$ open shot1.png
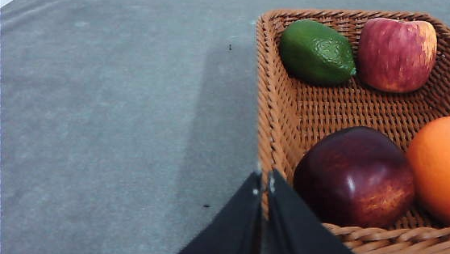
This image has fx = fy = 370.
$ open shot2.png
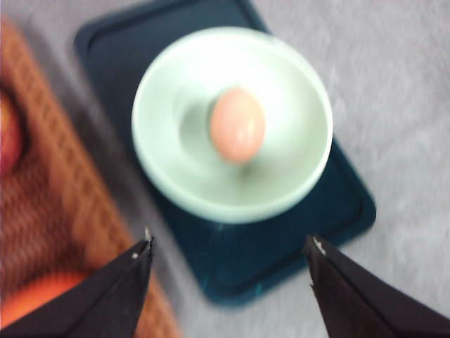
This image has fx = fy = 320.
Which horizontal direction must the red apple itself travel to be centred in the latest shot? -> right
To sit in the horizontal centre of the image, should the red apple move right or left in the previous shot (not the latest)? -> left
